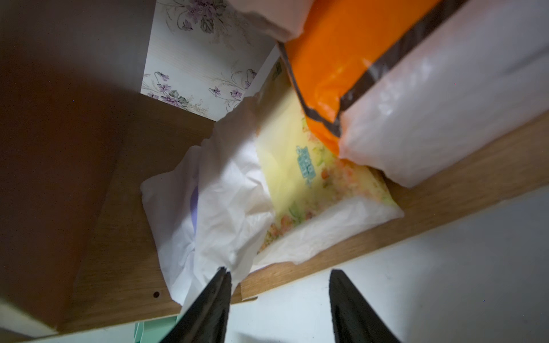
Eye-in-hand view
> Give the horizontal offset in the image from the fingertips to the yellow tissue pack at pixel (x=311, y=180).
Right 1.7 cm.
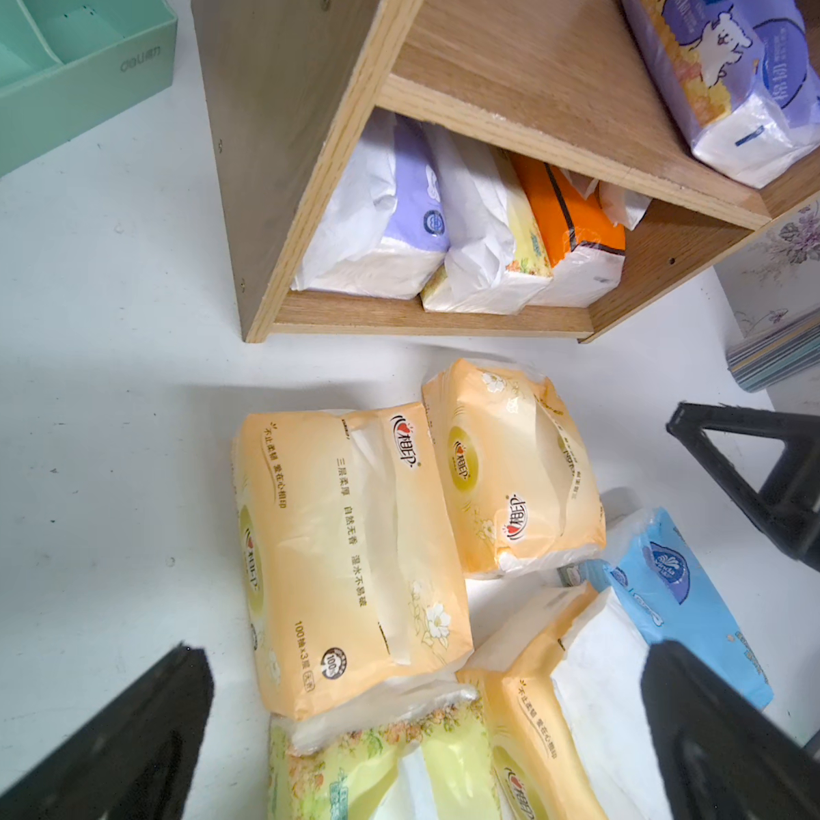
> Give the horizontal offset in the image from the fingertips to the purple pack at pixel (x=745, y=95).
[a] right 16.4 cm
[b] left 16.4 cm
[a] right 16.4 cm
